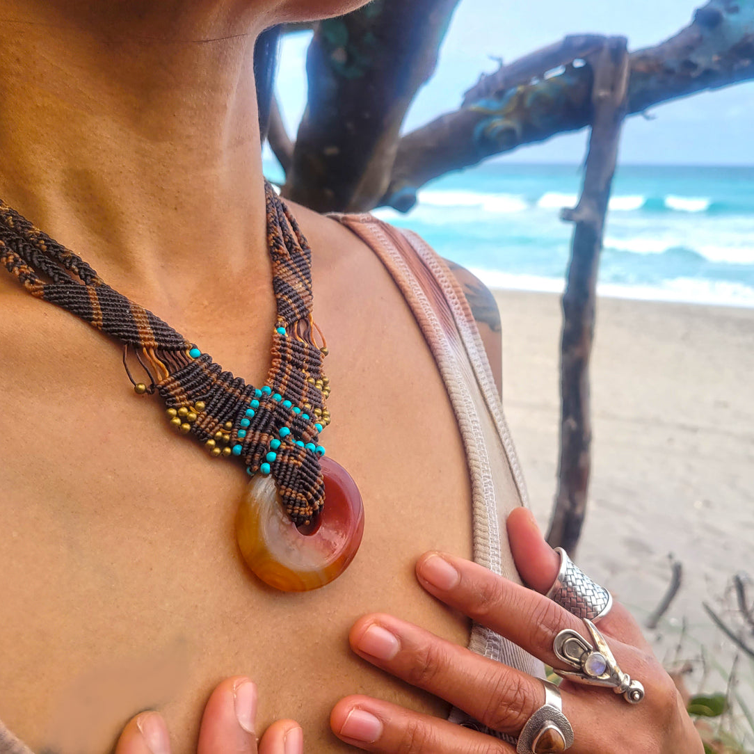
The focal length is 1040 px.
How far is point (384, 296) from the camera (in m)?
0.382
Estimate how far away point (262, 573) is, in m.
0.294
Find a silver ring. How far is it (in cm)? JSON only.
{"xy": [595, 663], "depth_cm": 31.7}
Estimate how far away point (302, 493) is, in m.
0.300
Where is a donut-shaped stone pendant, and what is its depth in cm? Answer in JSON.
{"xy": [296, 545], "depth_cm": 29.7}
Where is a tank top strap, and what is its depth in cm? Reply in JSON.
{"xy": [467, 403], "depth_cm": 36.2}
